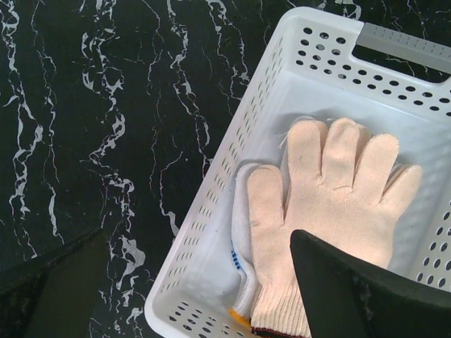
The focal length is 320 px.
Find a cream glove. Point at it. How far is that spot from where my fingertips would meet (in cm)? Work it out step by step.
Where the fingertips would meet: at (197, 236), depth ≈ 14.9 cm
Cream glove: at (344, 199), depth ≈ 28.4 cm
Ahead = object depth - fingertip depth = 28.4 - 14.9 = 13.5 cm
Right of the fingertips ≈ 13.2 cm
Down from the fingertips ≈ -1.6 cm
Distance = sqrt(ahead^2 + right^2 + down^2) = sqrt(13.5^2 + 13.2^2 + (-1.6)^2) = 18.9 cm
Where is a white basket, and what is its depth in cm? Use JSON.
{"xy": [308, 74], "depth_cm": 33.1}
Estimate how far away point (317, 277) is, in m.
0.114
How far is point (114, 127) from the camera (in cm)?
37.3
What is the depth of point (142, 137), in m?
0.365
